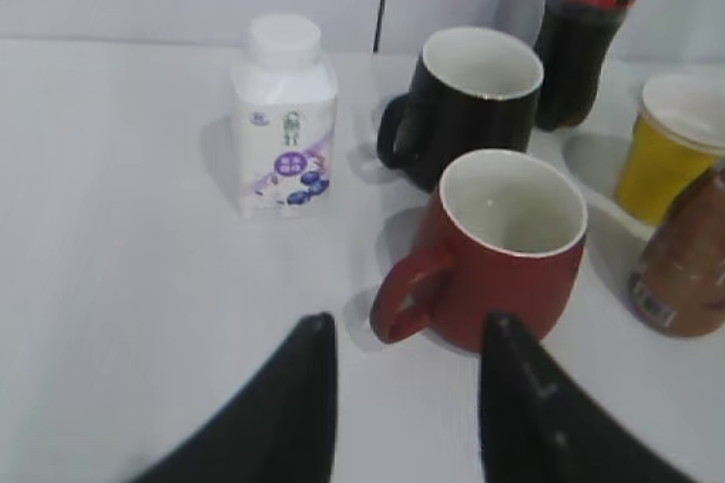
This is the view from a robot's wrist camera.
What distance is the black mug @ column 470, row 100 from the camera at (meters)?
about 0.422m

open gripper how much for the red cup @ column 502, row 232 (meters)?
about 0.084m

